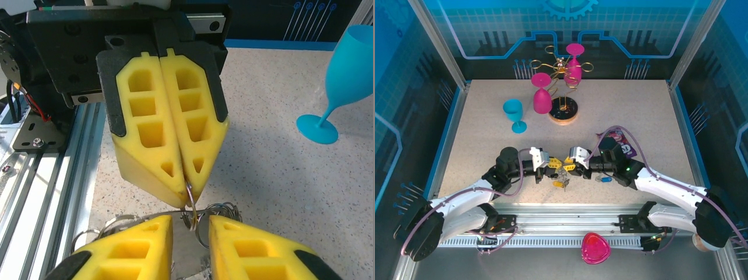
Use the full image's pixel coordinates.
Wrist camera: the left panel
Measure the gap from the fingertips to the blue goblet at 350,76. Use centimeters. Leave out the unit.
32.5
